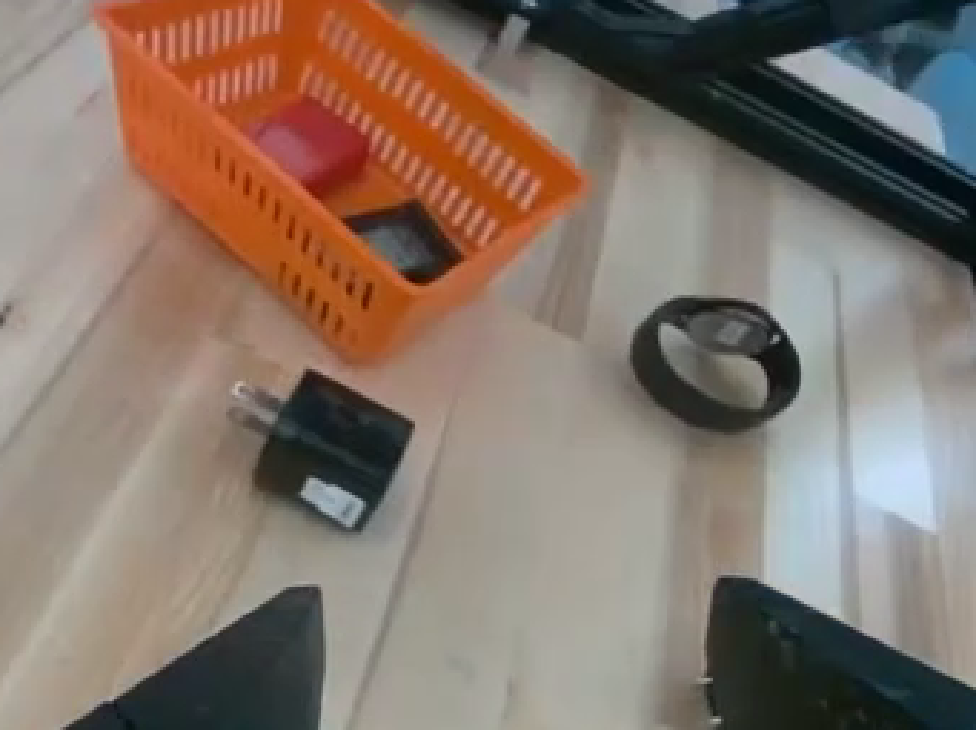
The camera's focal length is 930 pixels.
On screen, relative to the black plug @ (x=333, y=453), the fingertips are lower.
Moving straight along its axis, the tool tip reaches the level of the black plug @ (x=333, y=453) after 6.3 inches.
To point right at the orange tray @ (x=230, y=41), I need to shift 3.7 inches to the left and 3.5 inches up.
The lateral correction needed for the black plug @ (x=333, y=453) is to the left.
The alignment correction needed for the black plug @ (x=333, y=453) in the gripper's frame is 1.7 inches to the left and 1.4 inches down.
